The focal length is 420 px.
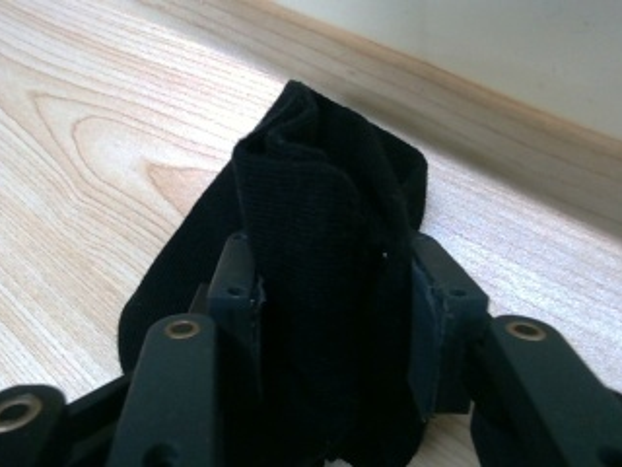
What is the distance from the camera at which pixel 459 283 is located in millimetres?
74

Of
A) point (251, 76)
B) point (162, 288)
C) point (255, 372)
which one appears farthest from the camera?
point (251, 76)

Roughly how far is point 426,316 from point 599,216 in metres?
0.066

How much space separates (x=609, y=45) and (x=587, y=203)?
0.043 m

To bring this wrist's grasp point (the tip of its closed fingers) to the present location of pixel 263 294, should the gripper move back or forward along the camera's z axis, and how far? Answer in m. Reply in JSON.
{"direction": "back", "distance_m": 0.035}

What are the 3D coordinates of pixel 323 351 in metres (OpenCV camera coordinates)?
(0.002, 0.022, 0.080)

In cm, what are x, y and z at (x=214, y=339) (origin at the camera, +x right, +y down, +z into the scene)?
(-1.5, 1.6, 6.4)

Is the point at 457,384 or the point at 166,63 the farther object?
the point at 166,63

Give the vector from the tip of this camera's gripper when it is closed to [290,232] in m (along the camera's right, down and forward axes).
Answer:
(-0.007, -0.007, -0.034)

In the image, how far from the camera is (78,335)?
139mm

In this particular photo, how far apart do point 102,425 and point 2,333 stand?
118 mm

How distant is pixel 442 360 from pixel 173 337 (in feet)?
0.144

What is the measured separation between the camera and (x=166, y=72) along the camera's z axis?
15.6cm

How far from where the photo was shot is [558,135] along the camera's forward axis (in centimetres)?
11.8

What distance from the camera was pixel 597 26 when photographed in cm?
8.1

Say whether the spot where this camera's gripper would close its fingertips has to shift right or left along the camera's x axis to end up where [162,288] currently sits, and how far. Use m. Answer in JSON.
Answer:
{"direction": "left", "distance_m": 0.040}

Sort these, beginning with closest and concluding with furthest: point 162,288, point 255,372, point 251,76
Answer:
1. point 255,372
2. point 162,288
3. point 251,76

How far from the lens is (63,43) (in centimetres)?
17.3

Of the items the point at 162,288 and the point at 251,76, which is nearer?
the point at 162,288

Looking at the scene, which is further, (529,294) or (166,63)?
(166,63)

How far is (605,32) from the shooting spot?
0.081 metres

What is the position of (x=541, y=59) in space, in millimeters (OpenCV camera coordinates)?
(52, -39, 98)

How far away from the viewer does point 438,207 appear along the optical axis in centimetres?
12.1

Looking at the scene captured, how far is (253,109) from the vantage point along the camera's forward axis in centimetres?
14.3

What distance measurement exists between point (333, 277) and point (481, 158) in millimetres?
69

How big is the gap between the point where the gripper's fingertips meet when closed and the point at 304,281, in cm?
3.5
